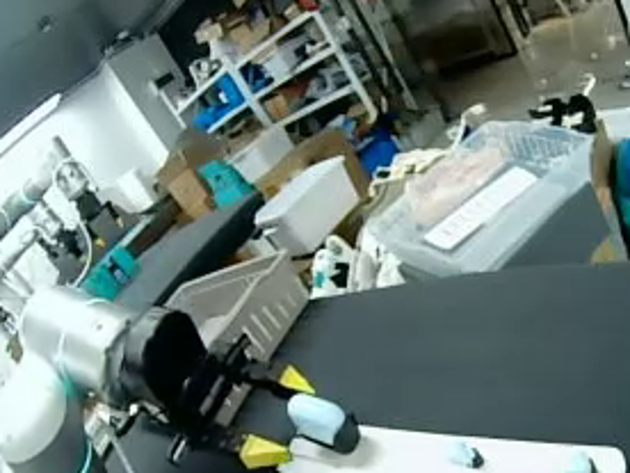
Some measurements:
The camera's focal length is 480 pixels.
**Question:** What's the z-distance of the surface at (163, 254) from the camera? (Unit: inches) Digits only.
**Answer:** 77.7

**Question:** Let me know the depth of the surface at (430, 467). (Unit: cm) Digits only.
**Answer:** 30.0

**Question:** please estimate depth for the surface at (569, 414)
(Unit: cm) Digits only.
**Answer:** 27.0

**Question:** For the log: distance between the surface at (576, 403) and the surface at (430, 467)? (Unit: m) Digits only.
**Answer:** 0.114

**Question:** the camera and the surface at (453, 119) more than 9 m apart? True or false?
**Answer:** False.

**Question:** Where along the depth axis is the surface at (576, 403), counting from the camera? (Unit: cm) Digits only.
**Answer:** 27.4

